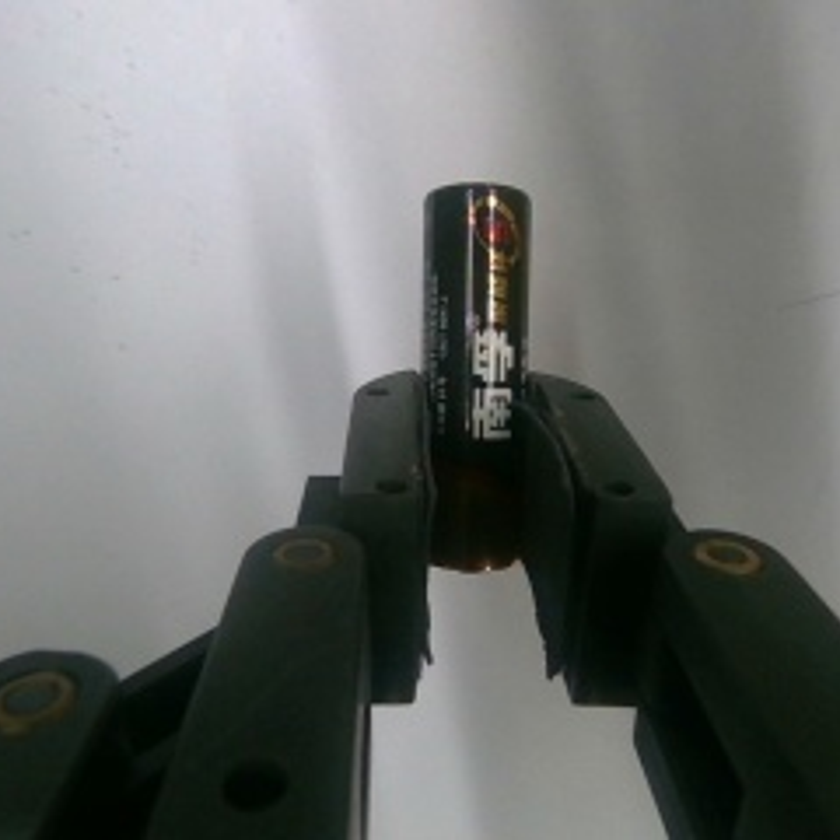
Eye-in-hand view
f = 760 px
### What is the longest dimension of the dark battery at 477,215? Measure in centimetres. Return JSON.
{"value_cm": 4.2}

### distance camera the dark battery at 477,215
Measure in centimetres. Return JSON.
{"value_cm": 8.0}

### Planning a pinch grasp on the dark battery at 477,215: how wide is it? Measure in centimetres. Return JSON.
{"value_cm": 1.1}

